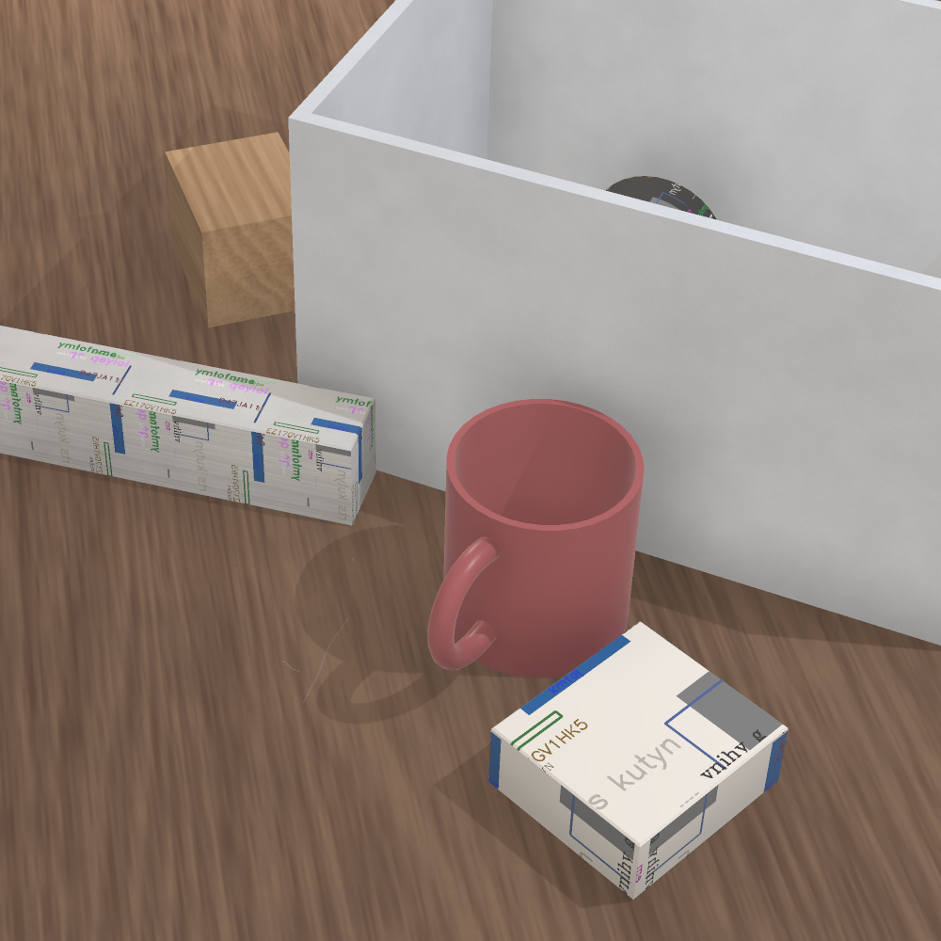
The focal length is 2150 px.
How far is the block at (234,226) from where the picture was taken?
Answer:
97.7 cm.
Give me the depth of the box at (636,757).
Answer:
78.0 cm.
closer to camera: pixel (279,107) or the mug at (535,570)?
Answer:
The mug at (535,570).
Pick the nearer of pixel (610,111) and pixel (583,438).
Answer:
Pixel (583,438).
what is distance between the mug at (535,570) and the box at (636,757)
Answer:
8.1 cm.
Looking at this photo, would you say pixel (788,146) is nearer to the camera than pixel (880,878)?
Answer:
No.
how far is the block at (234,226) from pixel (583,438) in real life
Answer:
21.7 cm.
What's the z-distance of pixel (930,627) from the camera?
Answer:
86.6 cm.
